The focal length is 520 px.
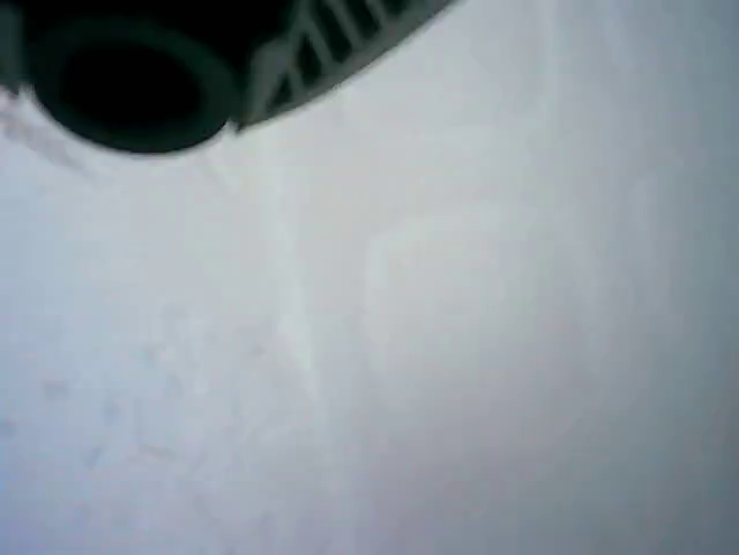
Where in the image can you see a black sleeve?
(128, 81)

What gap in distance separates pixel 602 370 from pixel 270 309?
0.174m

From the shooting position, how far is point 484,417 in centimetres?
27.3

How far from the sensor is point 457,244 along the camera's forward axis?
267 mm

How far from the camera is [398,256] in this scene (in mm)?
266

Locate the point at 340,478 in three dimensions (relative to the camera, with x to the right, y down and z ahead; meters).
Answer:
(-0.012, 0.109, 0.274)

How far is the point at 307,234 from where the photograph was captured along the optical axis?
0.862 ft

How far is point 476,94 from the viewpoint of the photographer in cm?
26.0

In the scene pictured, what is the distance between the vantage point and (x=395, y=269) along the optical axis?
26.7cm

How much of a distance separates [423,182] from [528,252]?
0.213 ft

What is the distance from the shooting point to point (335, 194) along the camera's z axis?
0.262 meters

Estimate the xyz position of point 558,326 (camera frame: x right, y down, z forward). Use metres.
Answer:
(0.101, 0.030, 0.272)

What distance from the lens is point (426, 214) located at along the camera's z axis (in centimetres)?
26.5

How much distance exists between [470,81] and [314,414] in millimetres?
185
